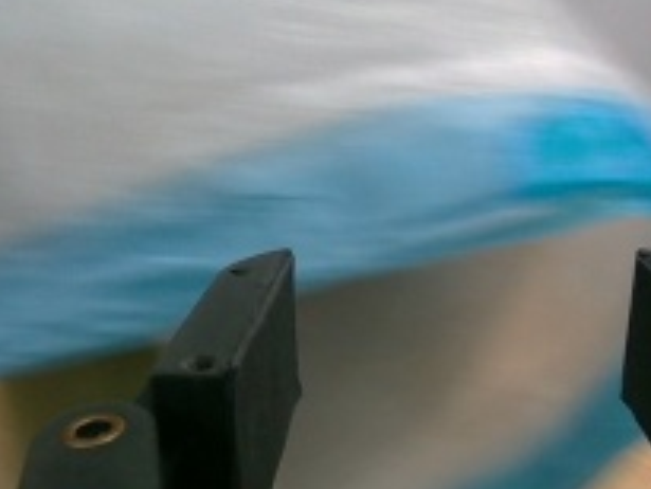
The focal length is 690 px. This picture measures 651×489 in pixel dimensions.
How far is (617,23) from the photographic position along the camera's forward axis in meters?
1.64

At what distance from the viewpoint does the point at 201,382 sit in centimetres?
6.8

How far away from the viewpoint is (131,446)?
0.06m

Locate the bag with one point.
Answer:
(125, 154)

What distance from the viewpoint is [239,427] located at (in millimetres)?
71

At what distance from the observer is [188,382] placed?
6.8 cm

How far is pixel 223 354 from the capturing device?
0.07m
